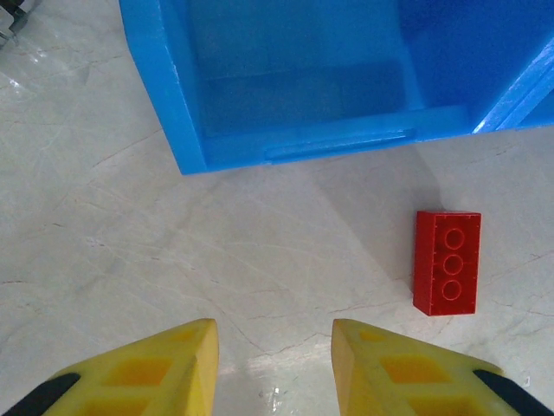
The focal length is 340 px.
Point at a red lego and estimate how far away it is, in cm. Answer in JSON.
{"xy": [447, 262], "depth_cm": 20.9}
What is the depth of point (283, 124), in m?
0.21
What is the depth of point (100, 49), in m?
0.19
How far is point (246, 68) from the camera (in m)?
0.20
